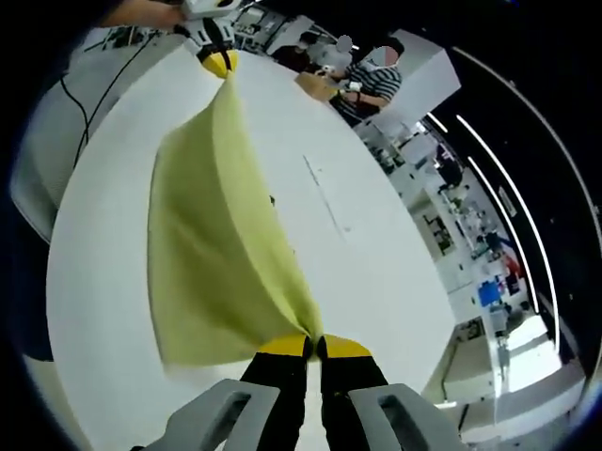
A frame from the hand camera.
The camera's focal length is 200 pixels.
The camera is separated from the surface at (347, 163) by 70.5 cm.
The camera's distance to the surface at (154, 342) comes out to 14.9 cm.
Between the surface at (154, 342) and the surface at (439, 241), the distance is 503.6 cm.
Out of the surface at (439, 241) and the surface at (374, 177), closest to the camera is the surface at (374, 177).
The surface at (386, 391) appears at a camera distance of 5.1 cm.
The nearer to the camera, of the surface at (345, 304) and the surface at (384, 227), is the surface at (345, 304).
